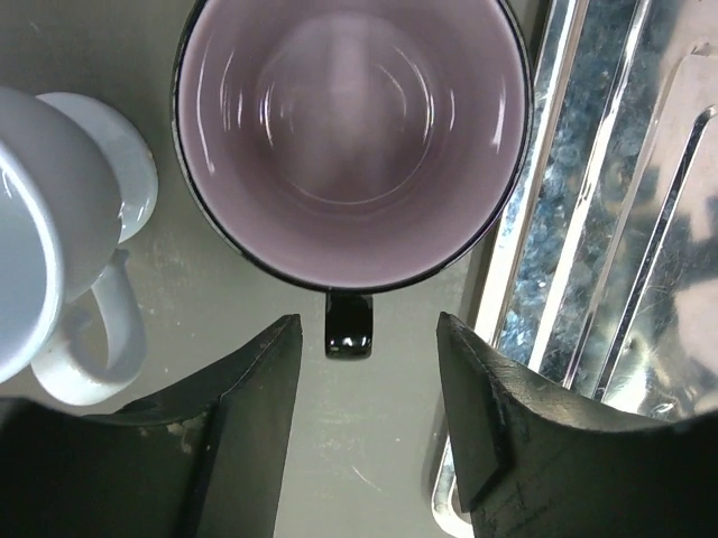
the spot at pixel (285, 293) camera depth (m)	0.213
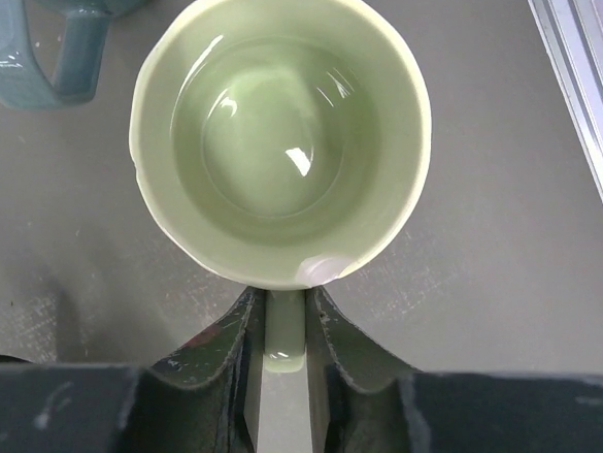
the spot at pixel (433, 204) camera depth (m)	0.217
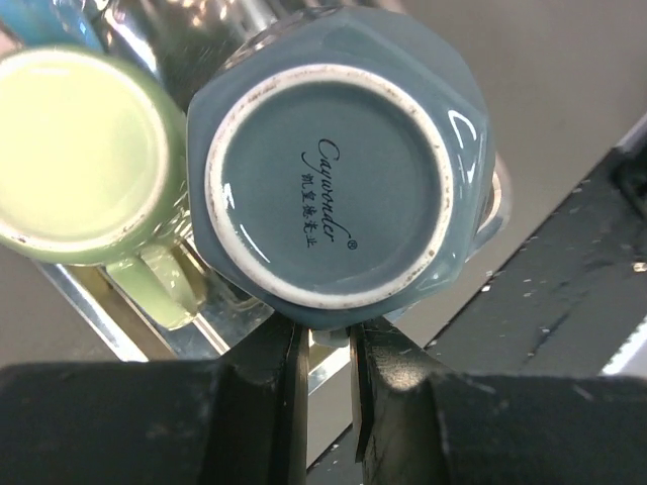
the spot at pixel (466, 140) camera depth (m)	0.069
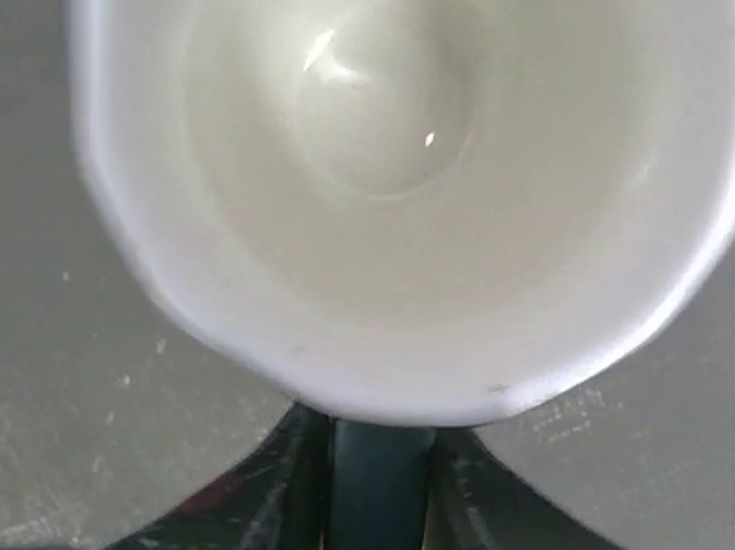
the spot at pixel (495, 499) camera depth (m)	0.090
